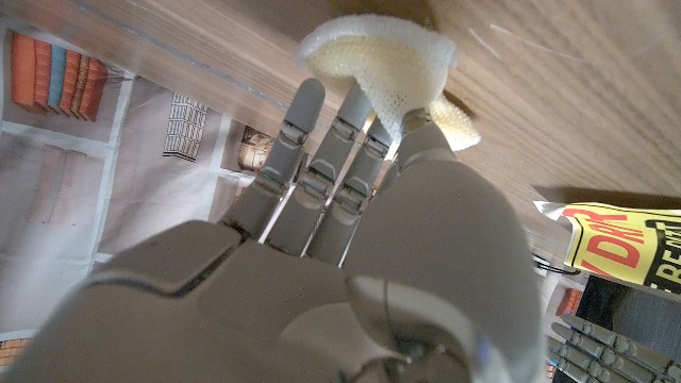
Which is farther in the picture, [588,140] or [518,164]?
[518,164]

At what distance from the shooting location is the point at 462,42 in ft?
0.31

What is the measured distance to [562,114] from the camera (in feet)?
0.38

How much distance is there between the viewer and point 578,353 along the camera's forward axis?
312 mm

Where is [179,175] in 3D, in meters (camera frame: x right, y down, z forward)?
(-0.337, -0.047, 0.482)

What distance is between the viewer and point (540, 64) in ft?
0.31

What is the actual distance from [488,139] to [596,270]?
0.800ft

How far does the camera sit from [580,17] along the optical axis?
0.238 ft

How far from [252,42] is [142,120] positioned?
441 mm

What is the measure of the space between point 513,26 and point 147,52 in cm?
36.0

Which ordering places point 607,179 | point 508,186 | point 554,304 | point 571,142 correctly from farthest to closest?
point 554,304
point 508,186
point 607,179
point 571,142

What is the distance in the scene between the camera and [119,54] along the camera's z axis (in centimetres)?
33.3

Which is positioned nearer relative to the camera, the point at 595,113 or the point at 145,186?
the point at 595,113

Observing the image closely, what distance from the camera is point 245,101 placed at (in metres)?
0.31

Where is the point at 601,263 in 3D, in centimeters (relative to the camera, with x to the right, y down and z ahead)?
(28.8, 6.6, 26.4)

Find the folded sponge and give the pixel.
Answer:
[388, 64]

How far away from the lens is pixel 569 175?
16.8cm

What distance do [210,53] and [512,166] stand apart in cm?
27.0
